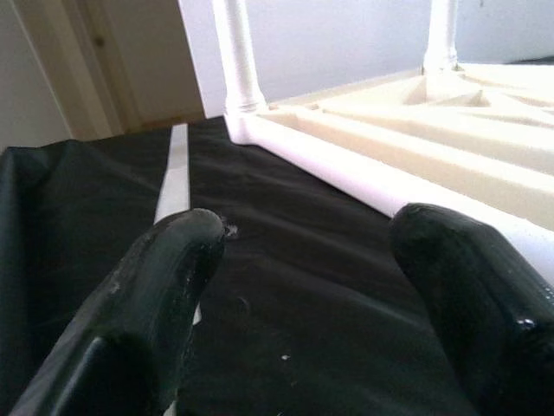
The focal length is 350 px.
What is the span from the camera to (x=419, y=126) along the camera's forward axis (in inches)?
13.60

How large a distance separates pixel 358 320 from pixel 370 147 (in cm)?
18.4

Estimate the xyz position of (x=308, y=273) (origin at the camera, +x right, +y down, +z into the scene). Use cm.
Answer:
(1.6, 3.9, 20.8)

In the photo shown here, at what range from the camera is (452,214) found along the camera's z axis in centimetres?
8.2

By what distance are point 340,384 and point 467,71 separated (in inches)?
18.88

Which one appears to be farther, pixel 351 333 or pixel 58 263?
pixel 58 263

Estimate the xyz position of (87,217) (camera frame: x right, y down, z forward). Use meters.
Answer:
(-0.177, 0.010, 0.322)

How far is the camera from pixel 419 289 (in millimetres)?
89

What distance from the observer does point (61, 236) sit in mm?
298

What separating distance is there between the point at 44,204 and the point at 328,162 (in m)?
0.30

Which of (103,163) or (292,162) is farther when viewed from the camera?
(103,163)

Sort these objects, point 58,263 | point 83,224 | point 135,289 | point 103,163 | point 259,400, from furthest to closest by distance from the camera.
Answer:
1. point 103,163
2. point 83,224
3. point 58,263
4. point 259,400
5. point 135,289

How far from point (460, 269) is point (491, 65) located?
0.53 m

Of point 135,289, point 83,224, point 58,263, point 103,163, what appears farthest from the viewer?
point 103,163

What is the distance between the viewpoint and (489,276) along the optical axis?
0.206 ft

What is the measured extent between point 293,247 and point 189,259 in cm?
16.4

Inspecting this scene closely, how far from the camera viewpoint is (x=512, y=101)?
346mm

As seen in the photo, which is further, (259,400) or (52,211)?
(52,211)

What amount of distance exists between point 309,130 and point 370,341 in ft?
0.95

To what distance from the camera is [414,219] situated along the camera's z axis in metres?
0.09

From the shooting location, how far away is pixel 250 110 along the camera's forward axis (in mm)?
423

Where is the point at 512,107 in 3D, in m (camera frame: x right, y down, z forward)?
(0.210, -0.091, 0.318)

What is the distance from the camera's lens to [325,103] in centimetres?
42.9
